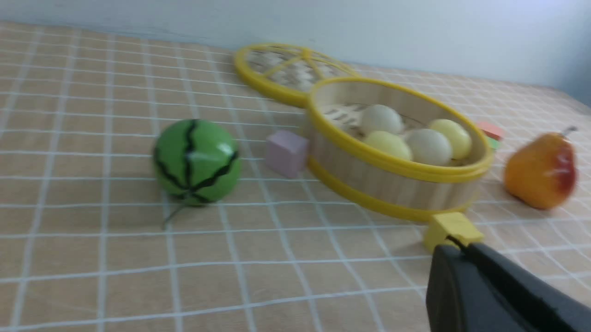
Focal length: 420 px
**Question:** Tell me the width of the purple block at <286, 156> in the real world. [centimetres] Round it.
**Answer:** About 5cm

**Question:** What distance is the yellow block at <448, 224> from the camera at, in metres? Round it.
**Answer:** About 0.39m

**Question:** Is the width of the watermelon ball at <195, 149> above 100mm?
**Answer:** Nope

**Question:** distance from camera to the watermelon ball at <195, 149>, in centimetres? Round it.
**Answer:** About 34cm

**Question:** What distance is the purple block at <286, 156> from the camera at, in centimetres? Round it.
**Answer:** About 44cm

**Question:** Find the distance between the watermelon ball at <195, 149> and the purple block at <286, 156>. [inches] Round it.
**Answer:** About 5in

